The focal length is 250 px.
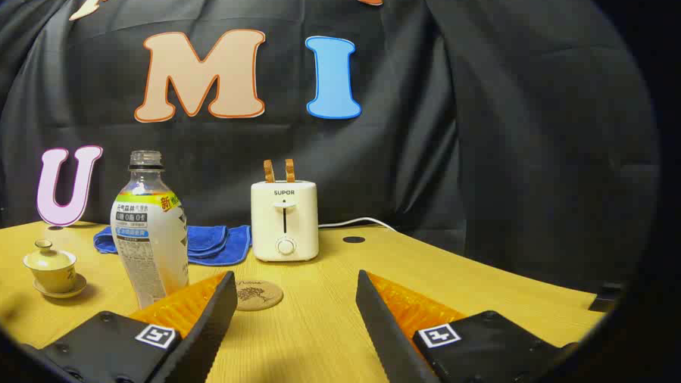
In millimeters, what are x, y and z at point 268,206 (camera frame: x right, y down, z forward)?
(-129, 32, 423)

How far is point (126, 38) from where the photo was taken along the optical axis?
382 millimetres

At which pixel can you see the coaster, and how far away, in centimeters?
(258, 294), 29.7 centimeters

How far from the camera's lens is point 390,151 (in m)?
0.732

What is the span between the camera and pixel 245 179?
0.626 m

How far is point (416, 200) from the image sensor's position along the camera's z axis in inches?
30.90

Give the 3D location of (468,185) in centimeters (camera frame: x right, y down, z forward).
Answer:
(45.6, -1.6, 77.6)

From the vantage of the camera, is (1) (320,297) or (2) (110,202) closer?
(1) (320,297)

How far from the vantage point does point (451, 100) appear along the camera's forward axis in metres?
0.757

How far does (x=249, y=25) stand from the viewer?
529mm

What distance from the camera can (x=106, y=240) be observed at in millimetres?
317

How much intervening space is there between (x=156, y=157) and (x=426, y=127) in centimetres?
77.6

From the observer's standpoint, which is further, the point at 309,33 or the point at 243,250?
the point at 309,33

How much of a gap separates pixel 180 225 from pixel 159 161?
0.184 ft

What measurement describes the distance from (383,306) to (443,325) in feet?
0.122

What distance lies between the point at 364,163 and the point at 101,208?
2.815 ft

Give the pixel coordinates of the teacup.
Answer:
(51, 269)

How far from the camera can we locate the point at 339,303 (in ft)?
0.968

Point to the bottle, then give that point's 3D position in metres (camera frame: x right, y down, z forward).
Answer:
(149,233), at (-0.117, 0.034, 0.115)

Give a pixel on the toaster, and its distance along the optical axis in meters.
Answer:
(284, 219), 0.426 meters
